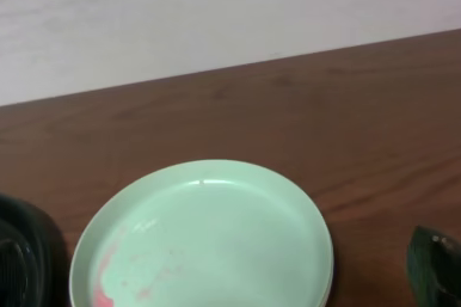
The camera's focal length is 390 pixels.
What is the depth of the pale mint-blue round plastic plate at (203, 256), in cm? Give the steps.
True size ≈ 18.9 cm
Edges: (75, 250), (332, 250)
Size in pixels = 332 − 75 = 257 px
Depth = focal length × true size ÷ size in pixels = 390 × 18.9 ÷ 257 = 28.7 cm
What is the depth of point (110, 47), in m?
0.593
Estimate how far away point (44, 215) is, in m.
0.383
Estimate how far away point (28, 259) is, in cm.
32.6
